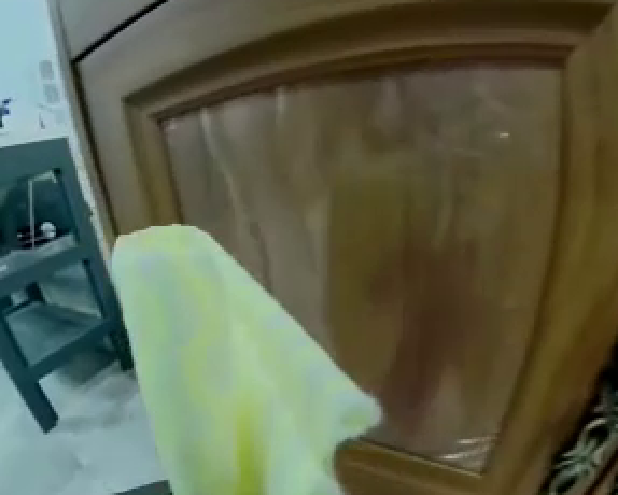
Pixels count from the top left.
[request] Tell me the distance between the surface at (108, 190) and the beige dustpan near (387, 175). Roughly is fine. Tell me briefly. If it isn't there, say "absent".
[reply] absent
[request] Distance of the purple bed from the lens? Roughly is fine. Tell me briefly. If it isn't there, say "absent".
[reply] absent
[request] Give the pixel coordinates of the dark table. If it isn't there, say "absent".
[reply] (20, 267)
